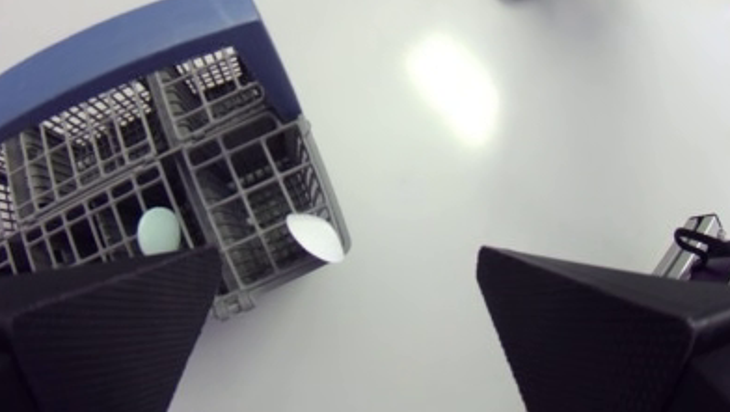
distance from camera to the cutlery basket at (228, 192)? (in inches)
Estimated at 7.3 in.

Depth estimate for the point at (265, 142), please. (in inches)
Estimated at 7.1 in.

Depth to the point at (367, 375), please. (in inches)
Around 11.6 in.

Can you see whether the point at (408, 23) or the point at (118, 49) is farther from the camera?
the point at (408, 23)

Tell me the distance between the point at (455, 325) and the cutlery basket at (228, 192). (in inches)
Estimated: 8.0 in.

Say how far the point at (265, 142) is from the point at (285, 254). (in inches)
Around 2.0 in, point to point.

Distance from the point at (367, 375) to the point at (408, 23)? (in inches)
Somewhere around 11.1 in.

